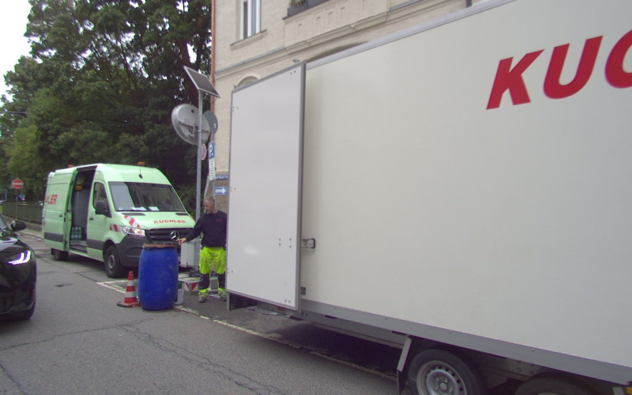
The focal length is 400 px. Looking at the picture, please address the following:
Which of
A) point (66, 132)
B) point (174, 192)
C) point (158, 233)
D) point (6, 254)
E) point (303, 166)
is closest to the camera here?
point (303, 166)

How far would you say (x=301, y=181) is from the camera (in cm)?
362

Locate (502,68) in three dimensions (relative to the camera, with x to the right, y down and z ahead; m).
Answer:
(1.20, -0.82, 2.71)

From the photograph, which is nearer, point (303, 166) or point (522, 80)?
point (522, 80)

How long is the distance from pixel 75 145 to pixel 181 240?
59.3ft

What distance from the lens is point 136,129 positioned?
25932mm

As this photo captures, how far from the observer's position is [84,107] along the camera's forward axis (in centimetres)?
2250

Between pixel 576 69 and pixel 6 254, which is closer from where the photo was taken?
pixel 576 69

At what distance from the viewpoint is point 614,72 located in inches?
92.2

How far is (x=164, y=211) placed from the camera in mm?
9117

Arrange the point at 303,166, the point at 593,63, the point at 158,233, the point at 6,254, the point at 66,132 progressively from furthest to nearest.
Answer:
the point at 66,132 → the point at 158,233 → the point at 6,254 → the point at 303,166 → the point at 593,63

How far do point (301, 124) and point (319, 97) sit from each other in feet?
1.06

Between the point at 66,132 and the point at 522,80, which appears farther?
the point at 66,132

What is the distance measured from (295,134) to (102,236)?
6849mm

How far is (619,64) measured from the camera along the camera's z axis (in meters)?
2.33

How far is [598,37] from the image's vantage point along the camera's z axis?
240 cm

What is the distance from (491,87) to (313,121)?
158cm

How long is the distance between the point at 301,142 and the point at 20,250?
378cm

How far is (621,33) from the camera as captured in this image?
7.67ft

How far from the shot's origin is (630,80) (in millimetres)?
2300

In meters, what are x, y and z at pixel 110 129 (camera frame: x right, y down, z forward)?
(-12.97, -4.17, 24.28)

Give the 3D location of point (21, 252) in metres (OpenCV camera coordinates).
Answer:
(-3.67, 0.67, 4.70)

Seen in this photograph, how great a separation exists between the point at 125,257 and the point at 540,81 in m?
7.73
